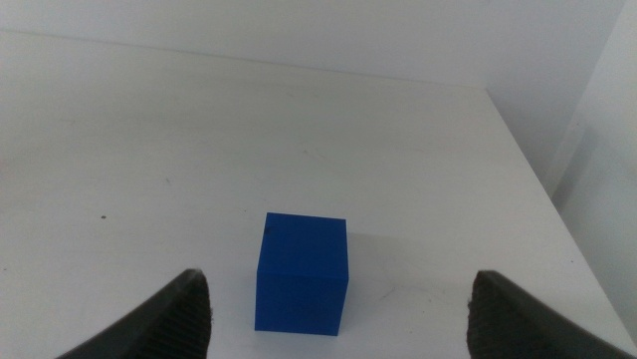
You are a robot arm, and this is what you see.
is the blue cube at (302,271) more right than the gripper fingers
no
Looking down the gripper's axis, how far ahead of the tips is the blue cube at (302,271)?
To be level with the blue cube at (302,271), the gripper must still advance 4.2 inches.
